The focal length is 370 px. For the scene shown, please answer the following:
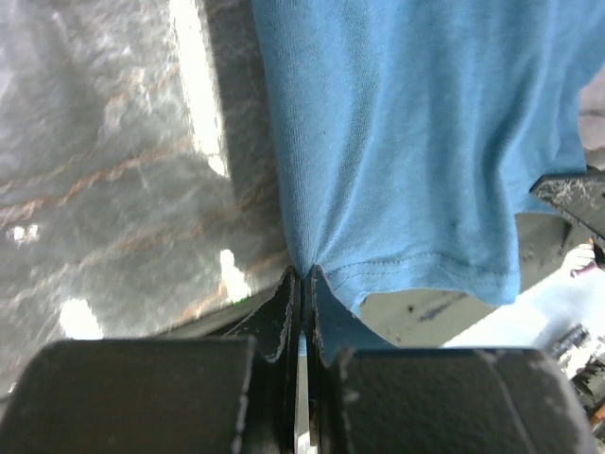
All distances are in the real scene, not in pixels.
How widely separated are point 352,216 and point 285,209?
0.108 feet

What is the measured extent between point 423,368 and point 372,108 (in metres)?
0.115

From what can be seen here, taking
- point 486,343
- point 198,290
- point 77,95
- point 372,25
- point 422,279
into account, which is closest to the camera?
point 77,95

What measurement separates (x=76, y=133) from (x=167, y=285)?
0.203ft

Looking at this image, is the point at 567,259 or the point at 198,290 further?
the point at 567,259

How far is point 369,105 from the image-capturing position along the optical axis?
0.131 metres

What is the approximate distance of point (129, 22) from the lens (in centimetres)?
9.4

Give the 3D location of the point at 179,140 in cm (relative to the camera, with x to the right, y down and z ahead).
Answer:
(-4.0, -2.7, 11.5)

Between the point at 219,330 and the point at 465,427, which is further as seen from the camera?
the point at 219,330

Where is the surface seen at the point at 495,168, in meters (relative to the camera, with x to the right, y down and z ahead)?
(0.093, -0.029, 0.181)

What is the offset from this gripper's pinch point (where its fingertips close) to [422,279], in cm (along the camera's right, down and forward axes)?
(6.1, 0.8, 4.2)

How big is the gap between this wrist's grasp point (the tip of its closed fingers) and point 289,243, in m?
0.022

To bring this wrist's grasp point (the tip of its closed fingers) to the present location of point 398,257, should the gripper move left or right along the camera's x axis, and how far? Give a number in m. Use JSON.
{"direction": "right", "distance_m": 0.044}

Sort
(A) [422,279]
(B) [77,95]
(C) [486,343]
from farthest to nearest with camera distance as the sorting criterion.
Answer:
(C) [486,343] → (A) [422,279] → (B) [77,95]

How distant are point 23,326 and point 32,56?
0.082 metres

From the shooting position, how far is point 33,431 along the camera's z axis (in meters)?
0.030

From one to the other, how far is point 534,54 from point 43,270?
20.9 cm

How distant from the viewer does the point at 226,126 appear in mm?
121

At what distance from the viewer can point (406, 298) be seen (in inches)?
9.35

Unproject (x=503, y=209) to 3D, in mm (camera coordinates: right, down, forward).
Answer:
(98, -9, 184)

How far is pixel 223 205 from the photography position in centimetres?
13.5

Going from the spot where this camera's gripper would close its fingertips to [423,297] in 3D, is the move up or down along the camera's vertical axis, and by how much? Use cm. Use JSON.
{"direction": "down", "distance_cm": 2.8}

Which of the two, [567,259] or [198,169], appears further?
[567,259]

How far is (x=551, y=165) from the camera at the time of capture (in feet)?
0.692

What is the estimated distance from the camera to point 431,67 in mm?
144

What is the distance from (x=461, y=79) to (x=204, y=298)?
0.448 feet

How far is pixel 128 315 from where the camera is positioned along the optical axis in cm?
13.5
